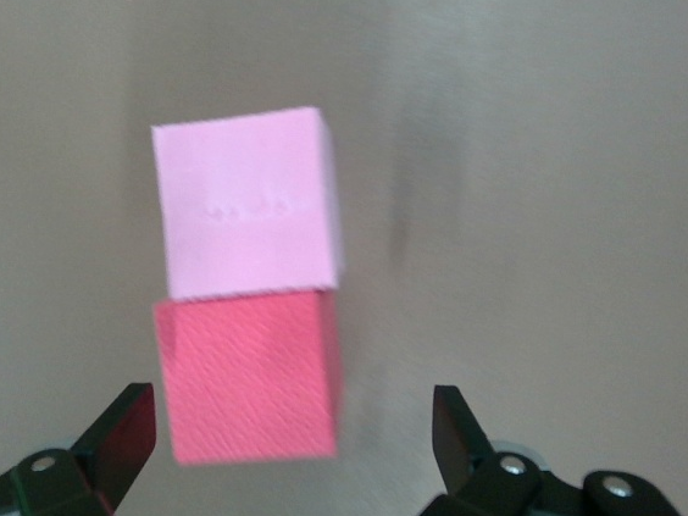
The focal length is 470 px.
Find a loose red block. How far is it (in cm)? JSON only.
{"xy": [247, 377], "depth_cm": 16.8}
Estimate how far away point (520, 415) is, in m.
0.222
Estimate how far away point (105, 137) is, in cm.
23.0
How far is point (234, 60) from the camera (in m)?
0.223
